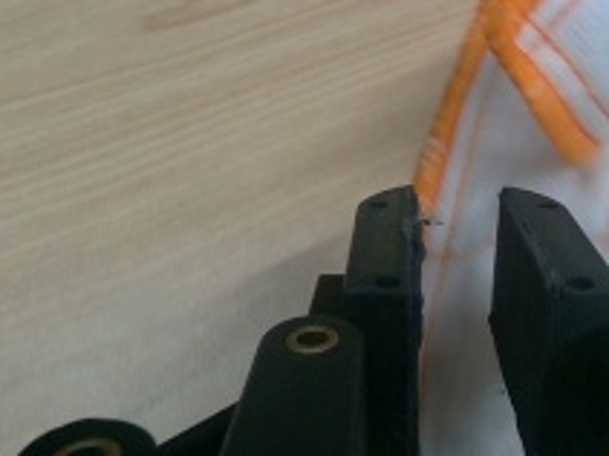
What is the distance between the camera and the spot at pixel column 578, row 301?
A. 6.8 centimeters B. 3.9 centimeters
A
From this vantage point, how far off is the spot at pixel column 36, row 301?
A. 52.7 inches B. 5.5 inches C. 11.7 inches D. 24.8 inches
B
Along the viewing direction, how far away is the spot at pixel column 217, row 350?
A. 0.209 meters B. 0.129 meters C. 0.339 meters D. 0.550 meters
B
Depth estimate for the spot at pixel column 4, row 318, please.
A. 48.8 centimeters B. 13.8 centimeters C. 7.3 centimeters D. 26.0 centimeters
B
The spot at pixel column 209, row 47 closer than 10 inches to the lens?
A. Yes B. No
A
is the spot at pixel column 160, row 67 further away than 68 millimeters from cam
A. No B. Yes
B
